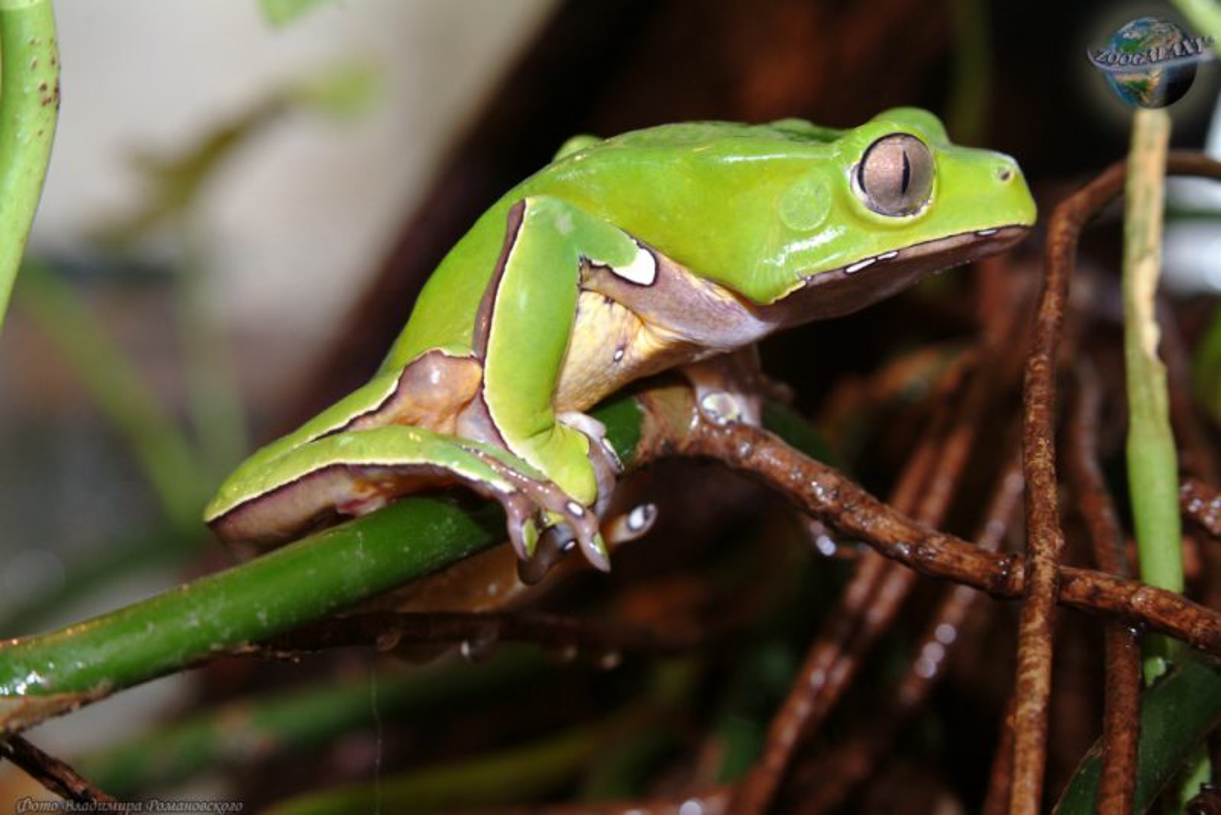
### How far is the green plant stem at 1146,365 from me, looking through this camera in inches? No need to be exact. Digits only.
11

